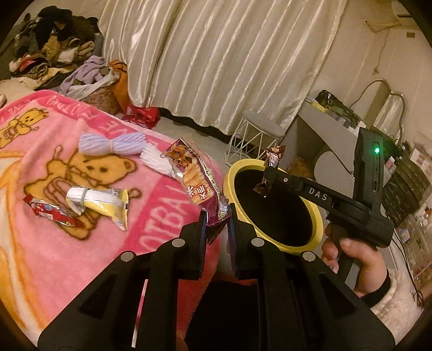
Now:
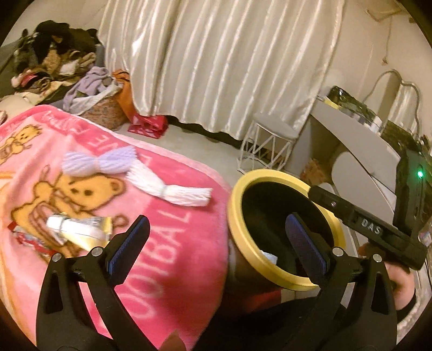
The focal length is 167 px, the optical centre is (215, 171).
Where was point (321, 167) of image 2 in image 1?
[305, 165]
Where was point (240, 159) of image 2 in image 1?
[227, 153]
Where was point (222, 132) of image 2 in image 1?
[212, 126]
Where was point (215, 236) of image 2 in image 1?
hidden
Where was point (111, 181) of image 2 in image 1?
[124, 160]
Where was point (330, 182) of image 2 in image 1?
[312, 178]
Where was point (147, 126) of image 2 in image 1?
[140, 117]
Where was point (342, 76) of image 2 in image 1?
[332, 81]
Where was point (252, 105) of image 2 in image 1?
[243, 103]
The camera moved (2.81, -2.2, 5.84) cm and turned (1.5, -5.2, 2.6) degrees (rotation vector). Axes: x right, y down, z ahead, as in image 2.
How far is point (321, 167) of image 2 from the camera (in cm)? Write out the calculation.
In image 1: (305, 165)
Lens distortion: too large to triangulate
Depth by eye ≈ 104.0 cm
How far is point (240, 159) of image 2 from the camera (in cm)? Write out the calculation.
In image 1: (227, 153)
Lens distortion: small
With the camera's turn undone = (227, 153) rotated by (-1.5, 5.2, -2.6) degrees = (242, 156)
Parallax in y = 156 - 159 = -3 px, too small to triangulate
Depth by eye ≈ 132.4 cm
